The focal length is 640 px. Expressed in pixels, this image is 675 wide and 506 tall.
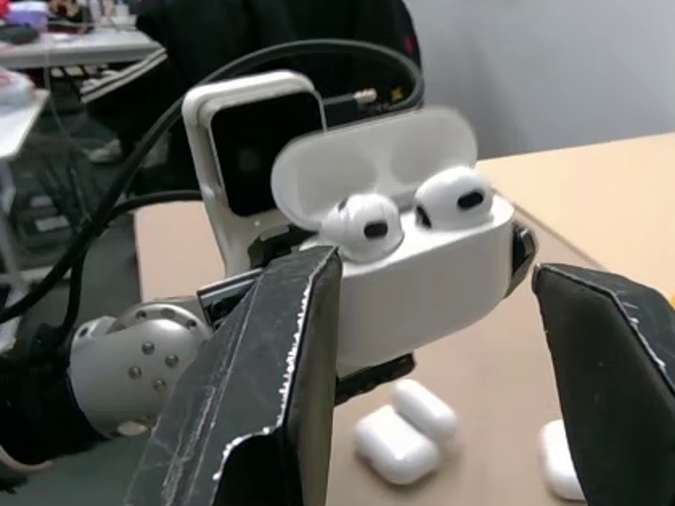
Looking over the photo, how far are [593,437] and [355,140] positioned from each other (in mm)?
89

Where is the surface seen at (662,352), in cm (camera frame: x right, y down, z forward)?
(3.5, 1.1, 6.5)

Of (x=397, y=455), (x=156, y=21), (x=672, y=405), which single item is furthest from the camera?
(x=156, y=21)

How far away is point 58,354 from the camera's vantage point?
28.9 cm

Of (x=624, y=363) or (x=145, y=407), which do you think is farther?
(x=145, y=407)

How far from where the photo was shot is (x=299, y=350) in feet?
0.219

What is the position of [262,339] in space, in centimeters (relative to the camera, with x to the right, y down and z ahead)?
(-0.8, 0.9, 6.9)

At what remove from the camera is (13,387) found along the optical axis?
0.289m

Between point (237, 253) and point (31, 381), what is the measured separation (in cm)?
12.4

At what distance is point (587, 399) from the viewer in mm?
80

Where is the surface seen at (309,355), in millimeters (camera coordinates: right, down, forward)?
(-3, 11, 67)

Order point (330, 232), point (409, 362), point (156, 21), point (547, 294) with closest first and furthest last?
point (547, 294) < point (330, 232) < point (409, 362) < point (156, 21)

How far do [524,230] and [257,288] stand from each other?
105 millimetres

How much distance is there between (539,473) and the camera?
0.345m

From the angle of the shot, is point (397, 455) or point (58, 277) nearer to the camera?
point (58, 277)

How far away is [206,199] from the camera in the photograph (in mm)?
226

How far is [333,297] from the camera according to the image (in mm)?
86

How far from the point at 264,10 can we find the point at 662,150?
67.5 cm

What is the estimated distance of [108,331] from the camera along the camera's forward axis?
0.933 ft

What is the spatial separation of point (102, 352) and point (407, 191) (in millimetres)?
184

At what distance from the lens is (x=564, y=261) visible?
21.92 inches

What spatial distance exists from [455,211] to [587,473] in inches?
2.71

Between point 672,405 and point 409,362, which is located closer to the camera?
point 672,405
